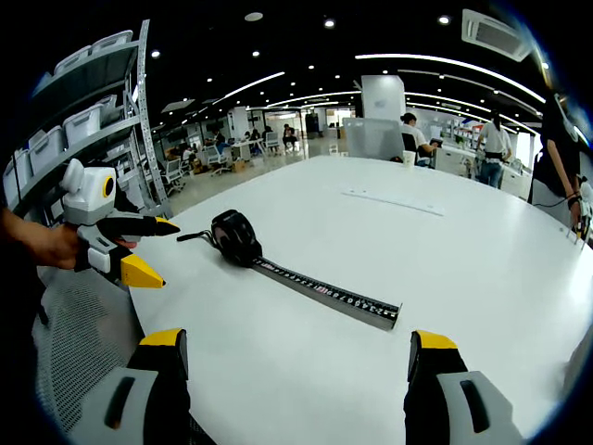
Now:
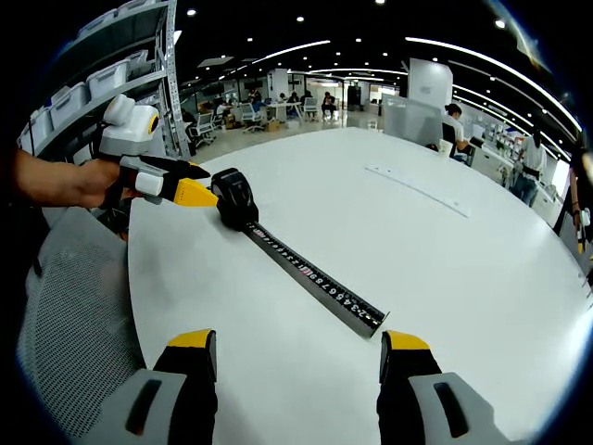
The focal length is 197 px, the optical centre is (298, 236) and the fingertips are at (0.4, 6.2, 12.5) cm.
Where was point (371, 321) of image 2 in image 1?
[389, 315]
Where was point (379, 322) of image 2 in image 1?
[395, 313]
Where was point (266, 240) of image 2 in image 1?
[276, 271]
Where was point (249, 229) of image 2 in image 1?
[256, 264]
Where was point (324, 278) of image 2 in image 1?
[339, 292]
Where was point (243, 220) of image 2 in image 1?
[249, 257]
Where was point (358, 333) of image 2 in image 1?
[379, 327]
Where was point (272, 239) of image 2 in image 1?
[282, 269]
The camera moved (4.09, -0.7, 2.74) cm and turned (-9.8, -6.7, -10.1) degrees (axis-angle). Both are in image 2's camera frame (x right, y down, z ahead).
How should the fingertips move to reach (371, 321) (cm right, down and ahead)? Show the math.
Match in image 1: (389, 315)
Lens distortion: too large to triangulate
Estimated depth ≈ 16.6 cm
Right of the camera ≈ 6.9 cm
Down from the camera ≈ 8.1 cm
Offset = (right, down, depth) − fingertips = (6.9, 8.1, 16.6) − (0.4, 6.2, 12.5) = (6.5, 1.9, 4.1) cm
Between the fingers? no
